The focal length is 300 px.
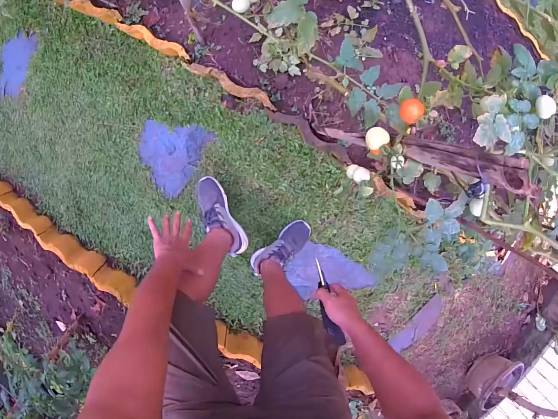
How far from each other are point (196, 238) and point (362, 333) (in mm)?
823

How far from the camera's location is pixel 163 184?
1073 millimetres

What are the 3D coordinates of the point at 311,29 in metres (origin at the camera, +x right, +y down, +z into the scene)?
(0.035, -0.216, 0.318)

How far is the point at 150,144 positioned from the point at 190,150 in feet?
0.51

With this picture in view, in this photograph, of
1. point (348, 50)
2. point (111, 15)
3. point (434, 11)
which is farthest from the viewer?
point (434, 11)

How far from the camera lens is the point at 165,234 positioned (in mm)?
685

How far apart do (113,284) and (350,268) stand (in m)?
0.97

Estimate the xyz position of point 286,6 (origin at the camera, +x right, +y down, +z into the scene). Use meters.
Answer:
(0.003, -0.236, 0.297)

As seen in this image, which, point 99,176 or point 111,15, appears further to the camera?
point 99,176

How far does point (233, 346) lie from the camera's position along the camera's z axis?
3.942 ft

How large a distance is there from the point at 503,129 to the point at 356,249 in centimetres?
106.0

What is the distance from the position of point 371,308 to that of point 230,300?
2.159 ft

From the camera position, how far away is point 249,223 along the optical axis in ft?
3.82

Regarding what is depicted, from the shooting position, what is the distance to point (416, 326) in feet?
4.66

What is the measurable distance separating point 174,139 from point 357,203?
0.74m

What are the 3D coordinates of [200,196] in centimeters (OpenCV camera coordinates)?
(-26.6, -4.0, 100.7)

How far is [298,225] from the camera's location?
1144 millimetres

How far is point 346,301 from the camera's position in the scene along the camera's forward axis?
57.5cm

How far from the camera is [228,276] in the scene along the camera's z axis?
121.8cm

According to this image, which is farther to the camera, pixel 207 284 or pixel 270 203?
pixel 270 203

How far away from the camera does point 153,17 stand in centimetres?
77.9

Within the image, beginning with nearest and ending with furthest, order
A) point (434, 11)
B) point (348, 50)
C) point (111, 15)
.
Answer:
point (348, 50) → point (111, 15) → point (434, 11)

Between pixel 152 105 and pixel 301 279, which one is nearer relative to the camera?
pixel 152 105
